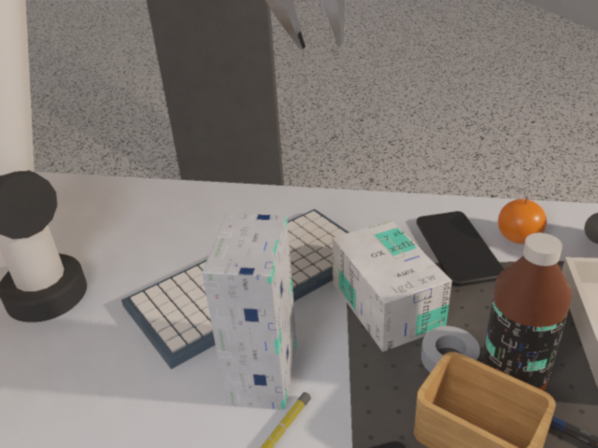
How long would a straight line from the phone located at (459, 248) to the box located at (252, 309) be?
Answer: 36.1 centimeters.
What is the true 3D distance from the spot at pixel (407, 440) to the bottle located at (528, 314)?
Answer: 16.3 centimeters.
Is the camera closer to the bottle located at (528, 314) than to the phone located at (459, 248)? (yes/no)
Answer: Yes.
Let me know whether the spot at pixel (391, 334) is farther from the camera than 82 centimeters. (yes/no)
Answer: No.
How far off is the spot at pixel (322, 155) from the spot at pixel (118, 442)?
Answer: 225.3 centimeters.
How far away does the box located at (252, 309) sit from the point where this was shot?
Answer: 51.8 centimeters.
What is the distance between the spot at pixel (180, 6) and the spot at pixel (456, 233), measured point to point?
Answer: 162.0 centimeters.
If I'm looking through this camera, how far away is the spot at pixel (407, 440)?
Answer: 55.9 centimeters.
